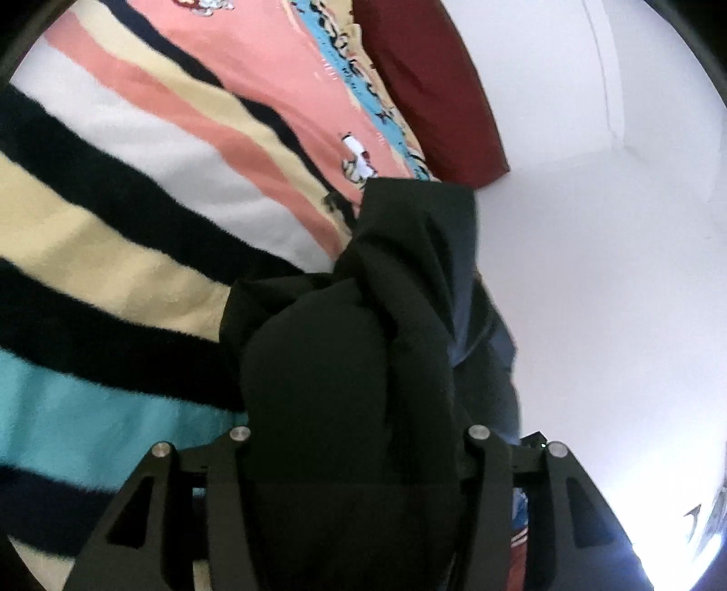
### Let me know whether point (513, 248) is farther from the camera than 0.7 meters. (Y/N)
Y

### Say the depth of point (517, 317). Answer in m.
Approximately 1.16 meters

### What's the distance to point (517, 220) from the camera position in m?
Approximately 1.38 meters

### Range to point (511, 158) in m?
Approximately 1.48 meters

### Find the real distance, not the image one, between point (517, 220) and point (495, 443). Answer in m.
Approximately 1.66 meters

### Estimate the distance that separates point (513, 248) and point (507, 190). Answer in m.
Approximately 0.49 meters

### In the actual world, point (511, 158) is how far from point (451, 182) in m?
Approximately 0.50 meters

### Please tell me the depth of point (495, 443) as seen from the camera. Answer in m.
Approximately 0.07 meters

